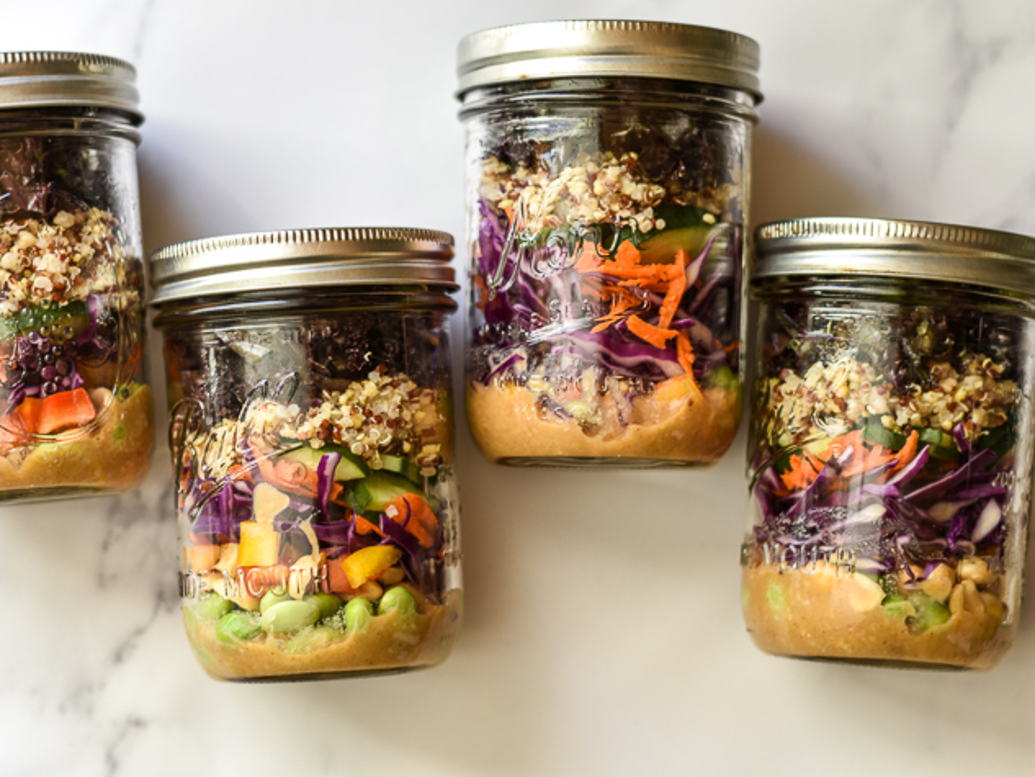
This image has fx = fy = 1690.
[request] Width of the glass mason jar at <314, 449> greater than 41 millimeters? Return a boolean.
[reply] true
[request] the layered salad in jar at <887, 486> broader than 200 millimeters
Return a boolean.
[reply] false
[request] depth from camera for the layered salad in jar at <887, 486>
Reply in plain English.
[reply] 485 millimeters.
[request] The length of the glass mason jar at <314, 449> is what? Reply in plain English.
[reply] around 129 millimeters
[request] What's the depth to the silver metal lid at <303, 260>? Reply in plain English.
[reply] The silver metal lid at <303, 260> sits about 486 millimeters away.
